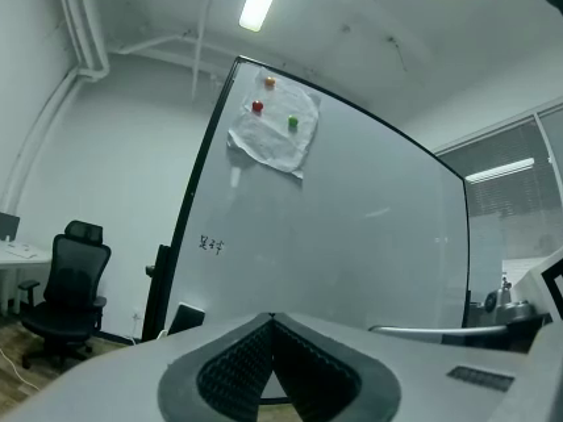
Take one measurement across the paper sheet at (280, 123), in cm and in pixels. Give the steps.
Real size ≈ 20.1 cm
Edge pixels: (241, 107), (312, 136)
Apparent size = √((312 - 241)² + (136 - 107)²) = 77 px
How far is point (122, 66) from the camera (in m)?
1.825
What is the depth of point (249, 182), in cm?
43.9
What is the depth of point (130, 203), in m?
1.773
